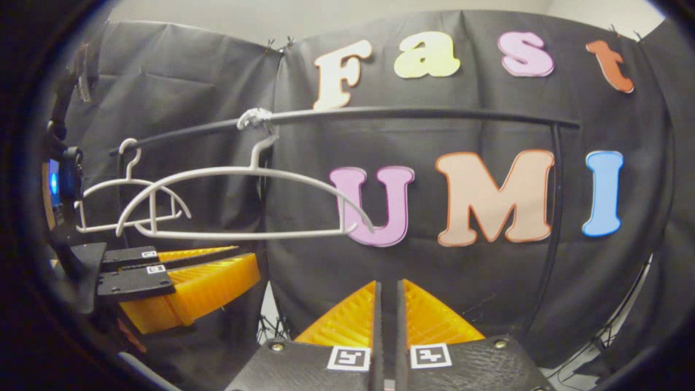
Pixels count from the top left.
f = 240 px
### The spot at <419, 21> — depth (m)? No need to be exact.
Maybe 0.66 m.

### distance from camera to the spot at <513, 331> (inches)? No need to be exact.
20 in from the camera.

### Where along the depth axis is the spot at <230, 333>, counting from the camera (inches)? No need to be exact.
29 in, roughly.

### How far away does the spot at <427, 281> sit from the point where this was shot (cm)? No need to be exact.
I'd say 67 cm.

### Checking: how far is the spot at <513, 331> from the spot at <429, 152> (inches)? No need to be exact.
About 30 in apart.

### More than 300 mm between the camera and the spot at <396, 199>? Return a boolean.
true

